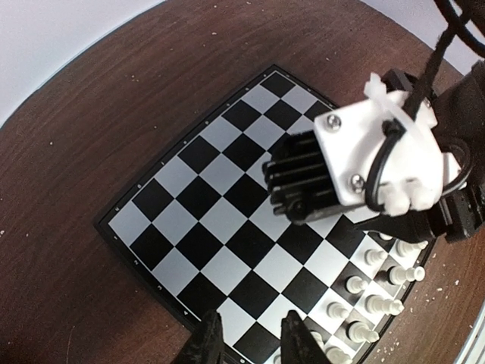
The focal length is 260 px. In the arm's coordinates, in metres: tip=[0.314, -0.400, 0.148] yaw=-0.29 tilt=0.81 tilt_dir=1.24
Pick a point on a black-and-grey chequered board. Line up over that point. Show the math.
Black-and-grey chequered board: at (195, 227)
Spot straight below the gripper: (246, 303)
Error right in the picture ≈ -0.046 m
Error up in the picture ≈ 0.067 m
Picture right, in the arm's axes = (cos(yaw), sin(yaw)) = (cos(-0.29), sin(-0.29)) = (0.958, -0.286)
Picture up, in the arm's axes = (-sin(yaw), cos(yaw)) = (0.286, 0.958)
Move = error right × picture right + error up × picture up = -0.046 × (0.958, -0.286) + 0.067 × (0.286, 0.958) = (-0.025, 0.077) m
Target = tip + move = (0.314, -0.400) + (-0.025, 0.077) = (0.289, -0.323) m
Distance to move = √((-0.025)² + 0.077²) = 0.081 m
Already lined up (within 0.02 m)? 0.081 ≥ 0.02, so no
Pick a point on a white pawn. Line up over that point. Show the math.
White pawn: at (399, 276)
Spot straight below the gripper: (246, 303)
Error right in the picture ≈ 0.143 m
Error up in the picture ≈ 0.014 m
Picture right, in the arm's axes = (cos(yaw), sin(yaw)) = (cos(-0.29), sin(-0.29)) = (0.958, -0.286)
Picture up, in the arm's axes = (-sin(yaw), cos(yaw)) = (0.286, 0.958)
Move = error right × picture right + error up × picture up = 0.143 × (0.958, -0.286) + 0.014 × (0.286, 0.958) = (0.141, -0.027) m
Target = tip + move = (0.314, -0.400) + (0.141, -0.027) = (0.455, -0.427) m
Distance to move = √(0.141² + (-0.027)²) = 0.144 m
Already lined up (within 0.02 m)? 0.144 ≥ 0.02, so no
